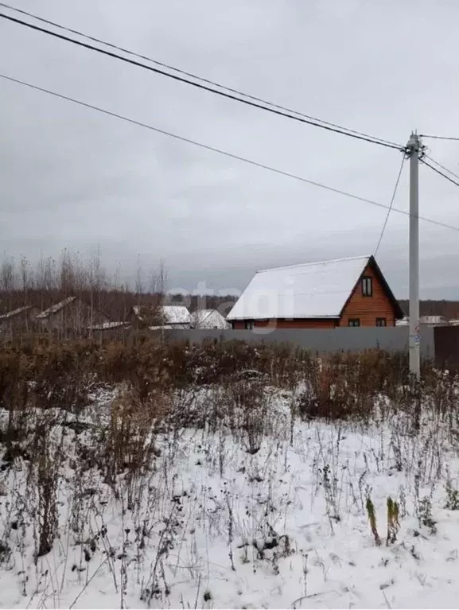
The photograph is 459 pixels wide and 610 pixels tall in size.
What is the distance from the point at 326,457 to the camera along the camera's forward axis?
4355 millimetres

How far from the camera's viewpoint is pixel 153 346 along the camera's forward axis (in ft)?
24.7

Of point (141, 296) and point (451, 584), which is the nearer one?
point (451, 584)

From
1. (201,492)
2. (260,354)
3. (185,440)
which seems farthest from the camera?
(260,354)

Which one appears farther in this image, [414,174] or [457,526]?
[414,174]

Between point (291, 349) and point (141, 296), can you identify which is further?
point (141, 296)

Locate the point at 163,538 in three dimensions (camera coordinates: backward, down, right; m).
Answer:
(-2.88, 1.63, -0.46)

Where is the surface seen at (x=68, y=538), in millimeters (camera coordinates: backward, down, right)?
(-2828, 1601, -1100)

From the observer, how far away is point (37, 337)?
8516mm

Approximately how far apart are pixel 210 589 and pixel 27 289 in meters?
24.6

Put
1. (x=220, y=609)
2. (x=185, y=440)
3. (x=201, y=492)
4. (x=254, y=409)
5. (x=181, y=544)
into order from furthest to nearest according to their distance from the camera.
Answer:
(x=254, y=409) > (x=185, y=440) > (x=201, y=492) > (x=181, y=544) > (x=220, y=609)

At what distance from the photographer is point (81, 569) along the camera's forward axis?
2.58m

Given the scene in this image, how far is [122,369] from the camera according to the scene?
636cm

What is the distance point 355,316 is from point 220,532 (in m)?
19.6

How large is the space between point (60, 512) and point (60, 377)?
2374mm

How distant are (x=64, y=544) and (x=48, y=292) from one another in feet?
76.4

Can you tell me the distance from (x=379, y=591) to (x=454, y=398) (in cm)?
464

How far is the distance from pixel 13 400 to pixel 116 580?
2375 mm

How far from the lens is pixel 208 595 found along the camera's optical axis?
2395 millimetres

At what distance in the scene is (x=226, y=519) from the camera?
10.4 ft

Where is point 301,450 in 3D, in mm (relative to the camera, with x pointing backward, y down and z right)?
(-4504, 1587, 780)

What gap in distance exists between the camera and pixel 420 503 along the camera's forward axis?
11.2ft

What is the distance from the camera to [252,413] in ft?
17.4
